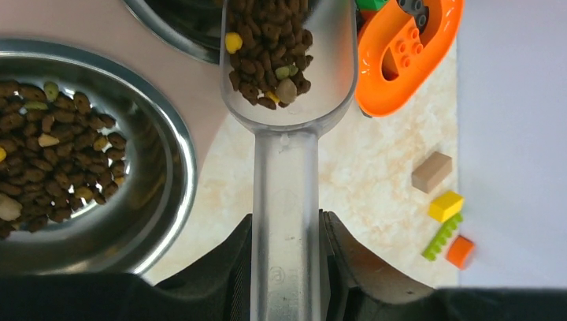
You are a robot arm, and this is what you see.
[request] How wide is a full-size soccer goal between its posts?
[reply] 7.32 metres (8 yards)
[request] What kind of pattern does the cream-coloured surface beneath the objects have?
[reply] mottled, marble-like
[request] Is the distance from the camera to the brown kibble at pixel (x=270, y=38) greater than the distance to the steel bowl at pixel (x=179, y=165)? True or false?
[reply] false
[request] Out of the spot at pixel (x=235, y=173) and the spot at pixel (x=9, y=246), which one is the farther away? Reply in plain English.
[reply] My answer is the spot at pixel (x=235, y=173).
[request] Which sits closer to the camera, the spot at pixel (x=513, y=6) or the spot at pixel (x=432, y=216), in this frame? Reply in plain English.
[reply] I'd say the spot at pixel (x=513, y=6).
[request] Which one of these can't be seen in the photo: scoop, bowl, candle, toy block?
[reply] candle
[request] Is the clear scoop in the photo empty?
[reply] No, it has brown kibble in it.
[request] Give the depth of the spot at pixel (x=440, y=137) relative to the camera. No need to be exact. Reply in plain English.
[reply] Maybe 435 mm.
